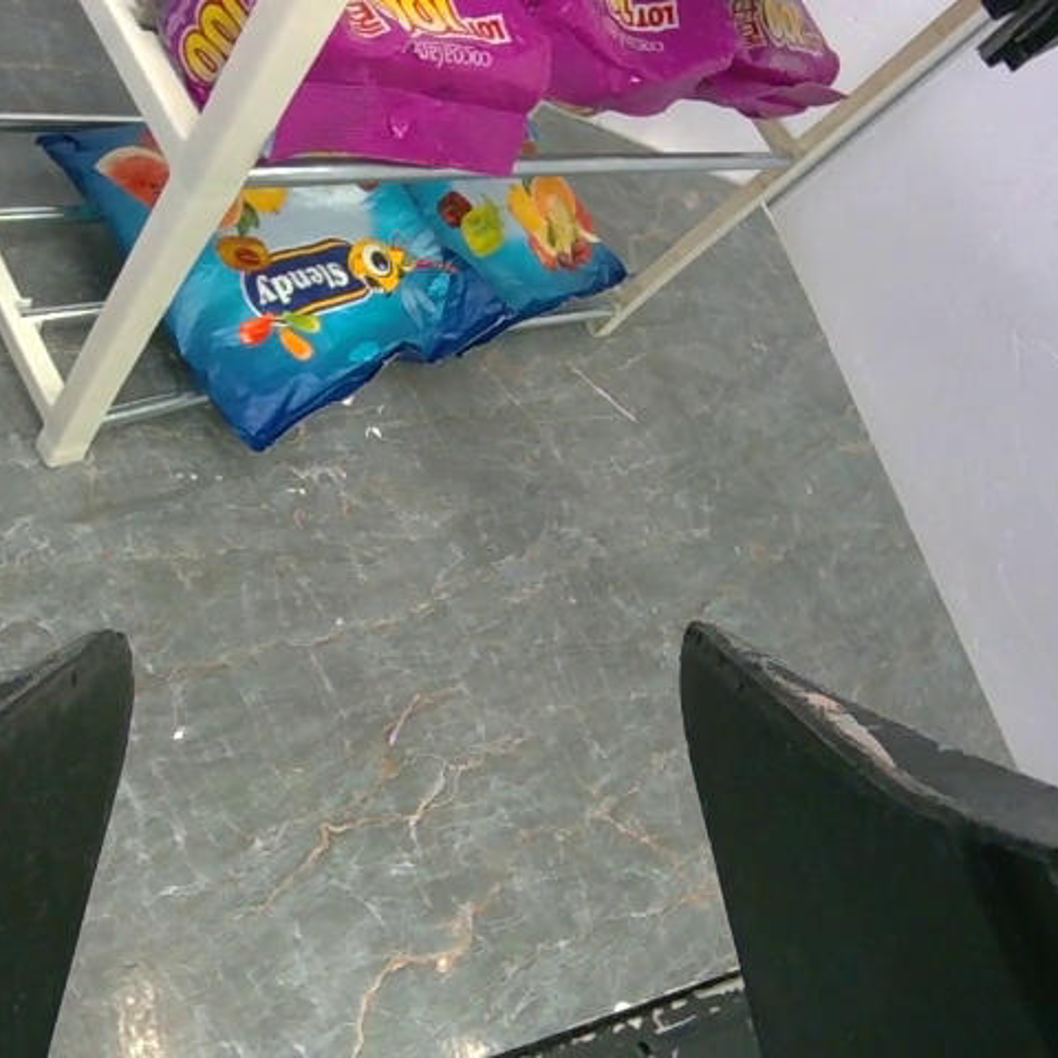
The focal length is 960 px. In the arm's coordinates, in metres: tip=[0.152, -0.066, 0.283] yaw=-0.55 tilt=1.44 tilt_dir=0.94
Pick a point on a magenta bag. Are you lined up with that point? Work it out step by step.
Magenta bag: at (422, 89)
Going straight down, the gripper lands at: (13, 912)
Gap right in the picture ≈ 0.041 m
Gap up in the picture ≈ 0.241 m
Picture right, in the arm's axes = (cos(yaw), sin(yaw)) = (cos(-0.55), sin(-0.55)) = (0.853, -0.523)
Picture up, in the arm's axes = (-sin(yaw), cos(yaw)) = (0.523, 0.853)
Move = gap right × picture right + gap up × picture up = 0.041 × (0.853, -0.523) + 0.241 × (0.523, 0.853) = (0.161, 0.184) m
New position = tip + move = (0.152, -0.066) + (0.161, 0.184) = (0.313, 0.118) m
Distance to move = √(0.161² + 0.184²) = 0.244 m
Lined up (within 0.02 m)? 0.244 ≥ 0.02, so no
